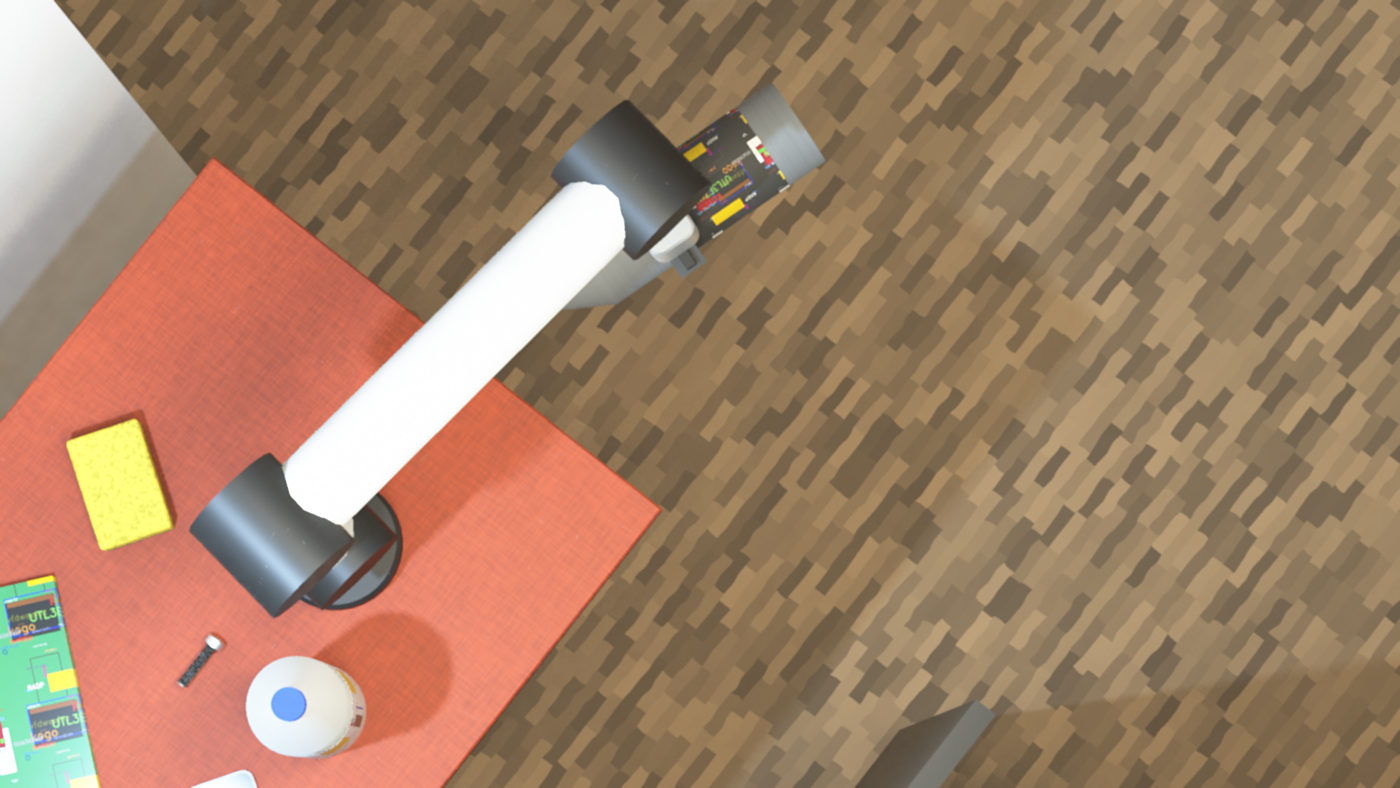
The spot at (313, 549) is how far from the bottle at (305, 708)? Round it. about 0.2 meters
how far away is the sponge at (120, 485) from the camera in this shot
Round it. about 4.2 meters
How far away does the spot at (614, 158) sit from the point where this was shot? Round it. about 3.8 meters
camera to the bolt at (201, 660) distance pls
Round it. about 4.2 meters
